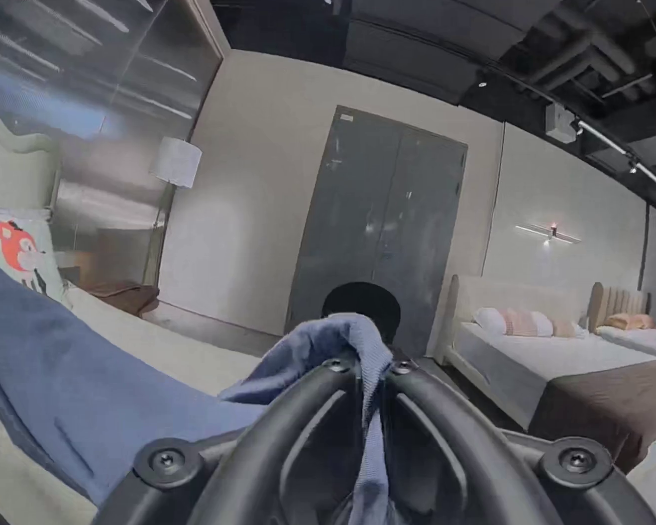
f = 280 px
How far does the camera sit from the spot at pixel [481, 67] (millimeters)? Roughly 1739 mm.
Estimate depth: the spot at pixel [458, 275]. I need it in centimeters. I'd estimate 252.8 cm.
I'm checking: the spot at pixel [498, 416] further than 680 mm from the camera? yes
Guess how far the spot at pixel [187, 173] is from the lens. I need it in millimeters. Somewhere near 1877 mm.
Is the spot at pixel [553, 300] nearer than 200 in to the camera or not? yes
